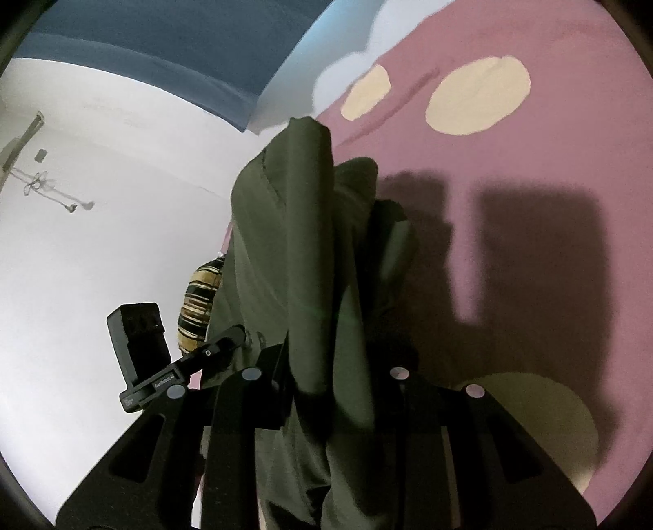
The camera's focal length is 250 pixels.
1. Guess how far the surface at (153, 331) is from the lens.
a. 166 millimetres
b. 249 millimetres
b.
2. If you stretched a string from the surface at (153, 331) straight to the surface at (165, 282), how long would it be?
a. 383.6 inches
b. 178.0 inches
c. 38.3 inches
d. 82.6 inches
c.
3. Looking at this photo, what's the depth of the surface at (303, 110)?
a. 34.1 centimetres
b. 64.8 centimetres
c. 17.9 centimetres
b.
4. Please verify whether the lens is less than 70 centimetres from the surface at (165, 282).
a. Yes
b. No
b.
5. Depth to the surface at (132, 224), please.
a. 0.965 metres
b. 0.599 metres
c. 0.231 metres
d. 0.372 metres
a.
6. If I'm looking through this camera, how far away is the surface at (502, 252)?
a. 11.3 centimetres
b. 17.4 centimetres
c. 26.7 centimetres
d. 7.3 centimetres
a.
